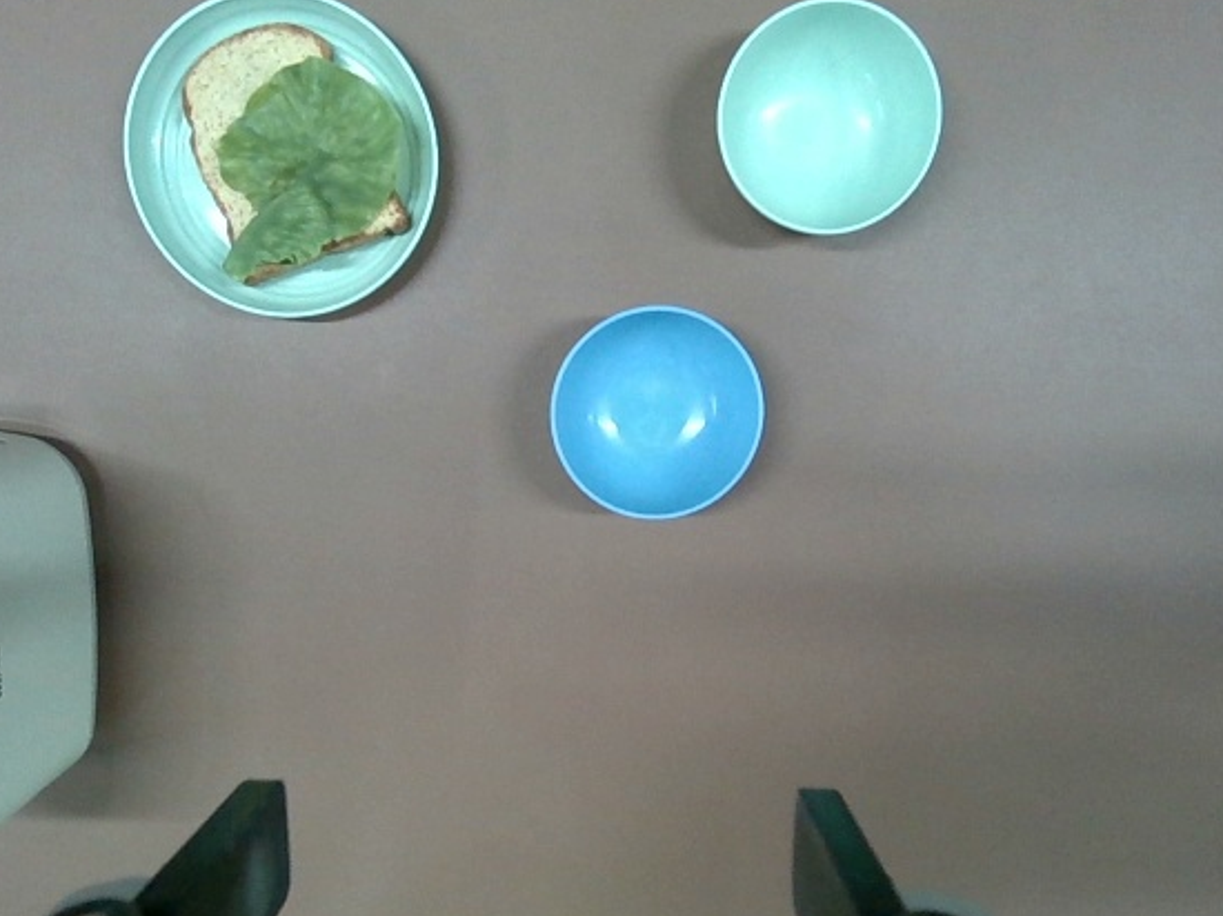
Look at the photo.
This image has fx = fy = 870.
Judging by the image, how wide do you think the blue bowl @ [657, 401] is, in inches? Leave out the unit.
5.4
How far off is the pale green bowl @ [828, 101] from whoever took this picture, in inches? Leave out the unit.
21.7
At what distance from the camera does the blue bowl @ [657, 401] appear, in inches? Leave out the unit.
23.3
